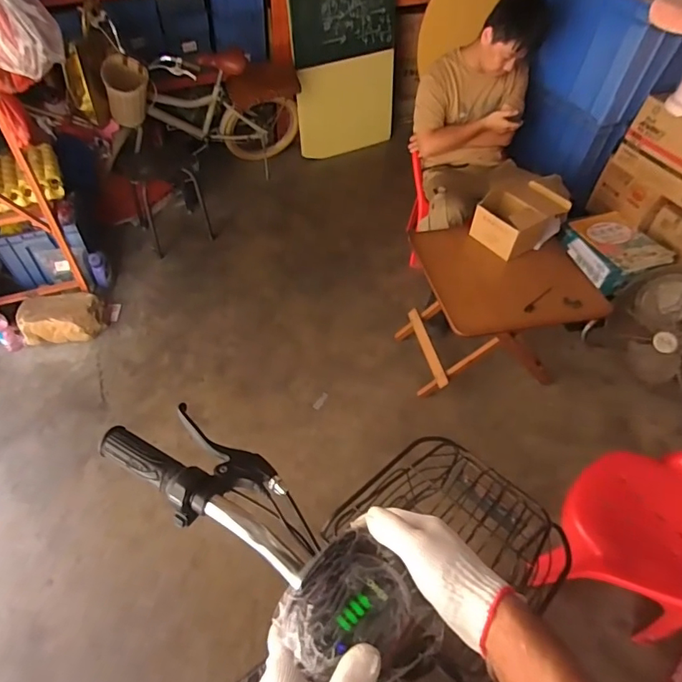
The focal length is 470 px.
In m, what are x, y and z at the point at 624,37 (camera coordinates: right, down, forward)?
(0.976, -1.059, 1.751)

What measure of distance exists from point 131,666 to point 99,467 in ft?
2.042

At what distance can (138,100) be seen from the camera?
7.210ft

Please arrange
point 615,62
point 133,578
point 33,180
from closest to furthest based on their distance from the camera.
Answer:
1. point 133,578
2. point 33,180
3. point 615,62

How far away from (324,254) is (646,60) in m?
1.433

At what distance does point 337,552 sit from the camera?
40.8cm

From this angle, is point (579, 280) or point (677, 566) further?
point (579, 280)

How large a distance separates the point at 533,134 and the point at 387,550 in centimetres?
225.7

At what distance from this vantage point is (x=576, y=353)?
1.994 metres

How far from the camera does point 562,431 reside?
5.948 ft

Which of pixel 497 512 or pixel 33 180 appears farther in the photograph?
pixel 33 180

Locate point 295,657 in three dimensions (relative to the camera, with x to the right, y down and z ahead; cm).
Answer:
(-3.6, 23.7, 34.7)

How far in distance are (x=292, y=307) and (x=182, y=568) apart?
3.745ft

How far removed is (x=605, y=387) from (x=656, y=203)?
728 millimetres

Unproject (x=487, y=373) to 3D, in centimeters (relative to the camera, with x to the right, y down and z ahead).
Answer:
(53.5, 12.3, 181.6)

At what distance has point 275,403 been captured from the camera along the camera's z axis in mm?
1712

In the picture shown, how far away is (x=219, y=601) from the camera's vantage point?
4.331ft

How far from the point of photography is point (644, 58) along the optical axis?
5.726ft

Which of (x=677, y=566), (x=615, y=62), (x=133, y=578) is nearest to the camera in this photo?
(x=677, y=566)

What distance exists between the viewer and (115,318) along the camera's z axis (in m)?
1.995

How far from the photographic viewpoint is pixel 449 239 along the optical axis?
64.97 inches

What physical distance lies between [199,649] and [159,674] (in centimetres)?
11.2

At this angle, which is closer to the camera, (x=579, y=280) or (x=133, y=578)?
(x=133, y=578)
